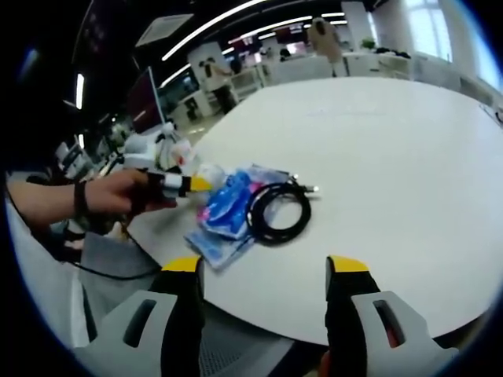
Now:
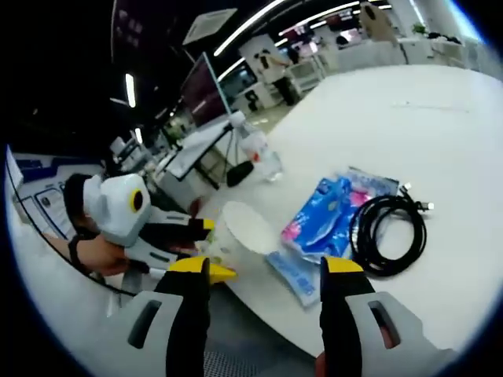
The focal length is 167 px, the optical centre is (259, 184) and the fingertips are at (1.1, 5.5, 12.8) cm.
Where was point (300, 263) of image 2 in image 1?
[210, 237]
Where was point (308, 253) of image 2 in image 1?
[212, 226]
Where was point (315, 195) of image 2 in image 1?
[224, 187]
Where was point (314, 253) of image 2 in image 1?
[217, 227]
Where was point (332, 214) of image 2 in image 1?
[232, 199]
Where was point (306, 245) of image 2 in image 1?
[209, 221]
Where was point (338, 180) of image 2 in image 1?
[237, 173]
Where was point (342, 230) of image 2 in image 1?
[240, 211]
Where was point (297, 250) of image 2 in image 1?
[205, 226]
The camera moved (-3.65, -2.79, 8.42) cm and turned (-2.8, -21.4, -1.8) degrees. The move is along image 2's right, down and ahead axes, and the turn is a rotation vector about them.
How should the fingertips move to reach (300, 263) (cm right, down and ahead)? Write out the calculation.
In image 1: (210, 237)
Lens distortion: too large to triangulate
Estimated depth: about 20.2 cm
Right of the camera: about 5.6 cm
Down from the camera: about 10.7 cm
Offset = (right, down, depth) - fingertips = (5.6, 10.7, 20.2) - (1.1, 5.5, 12.8) = (4.5, 5.2, 7.4) cm
Between the fingers? no
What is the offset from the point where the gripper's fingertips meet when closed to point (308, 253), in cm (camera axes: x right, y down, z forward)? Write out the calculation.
In image 1: (212, 226)
Lens distortion: too large to triangulate
Estimated depth: about 18.1 cm
Right of the camera: about 5.9 cm
Down from the camera: about 8.3 cm
Offset = (right, down, depth) - fingertips = (5.9, 8.3, 18.1) - (1.1, 5.5, 12.8) = (4.8, 2.8, 5.3) cm
Between the fingers? no
